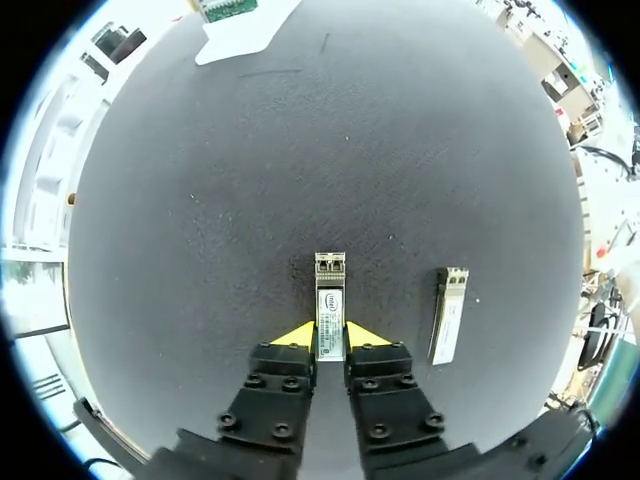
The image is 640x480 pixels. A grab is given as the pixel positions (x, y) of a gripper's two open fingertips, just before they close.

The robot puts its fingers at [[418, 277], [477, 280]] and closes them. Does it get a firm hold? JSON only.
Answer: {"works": true}

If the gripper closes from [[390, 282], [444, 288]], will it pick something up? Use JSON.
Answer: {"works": false, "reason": "finger_hits_object"}

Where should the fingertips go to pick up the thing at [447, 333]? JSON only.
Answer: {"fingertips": [[420, 321], [469, 314]]}

